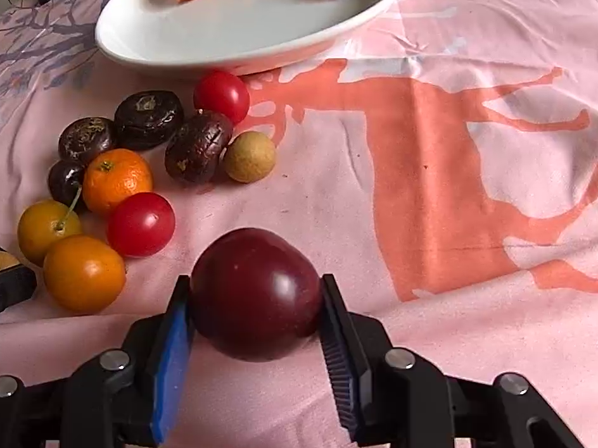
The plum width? 0.04 m
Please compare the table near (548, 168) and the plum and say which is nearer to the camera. The plum
